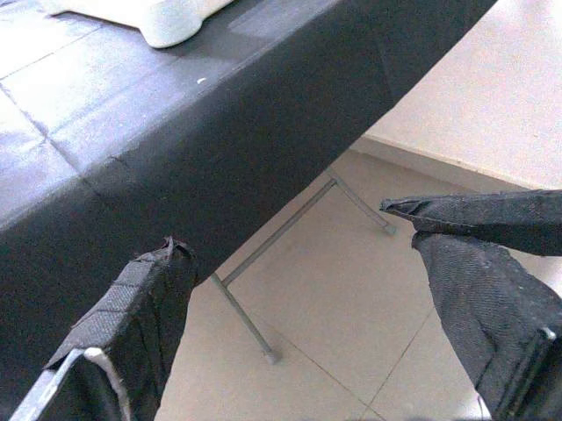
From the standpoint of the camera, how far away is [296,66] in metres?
0.28

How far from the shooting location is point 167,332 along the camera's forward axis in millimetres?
79

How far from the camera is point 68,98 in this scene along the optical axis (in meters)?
0.31

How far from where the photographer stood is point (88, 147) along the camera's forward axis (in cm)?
24.3

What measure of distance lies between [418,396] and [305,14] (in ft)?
2.55

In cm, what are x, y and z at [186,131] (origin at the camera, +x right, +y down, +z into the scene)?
(-6.7, -5.4, 24.7)

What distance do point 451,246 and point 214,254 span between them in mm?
215

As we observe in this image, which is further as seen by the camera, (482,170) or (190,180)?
(482,170)

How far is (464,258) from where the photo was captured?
0.08 metres

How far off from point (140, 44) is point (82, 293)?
0.26m

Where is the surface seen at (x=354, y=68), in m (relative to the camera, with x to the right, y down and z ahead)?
(0.061, -0.122, 0.311)

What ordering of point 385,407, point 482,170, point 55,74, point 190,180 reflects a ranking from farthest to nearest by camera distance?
point 482,170 > point 385,407 > point 55,74 > point 190,180

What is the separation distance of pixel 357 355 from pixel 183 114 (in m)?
0.75

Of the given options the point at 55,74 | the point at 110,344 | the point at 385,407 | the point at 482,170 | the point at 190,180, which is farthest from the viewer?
the point at 482,170

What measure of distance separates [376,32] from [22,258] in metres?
0.32

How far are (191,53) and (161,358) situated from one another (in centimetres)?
29.0

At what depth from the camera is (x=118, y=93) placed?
292 millimetres

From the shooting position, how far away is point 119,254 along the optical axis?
0.765 feet

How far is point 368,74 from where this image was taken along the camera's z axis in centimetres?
32.3

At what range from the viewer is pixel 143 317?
2.71 inches

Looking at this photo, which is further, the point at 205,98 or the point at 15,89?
the point at 15,89

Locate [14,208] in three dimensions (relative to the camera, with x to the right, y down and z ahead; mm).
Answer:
(-163, 0, 216)

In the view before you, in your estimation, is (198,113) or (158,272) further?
(198,113)
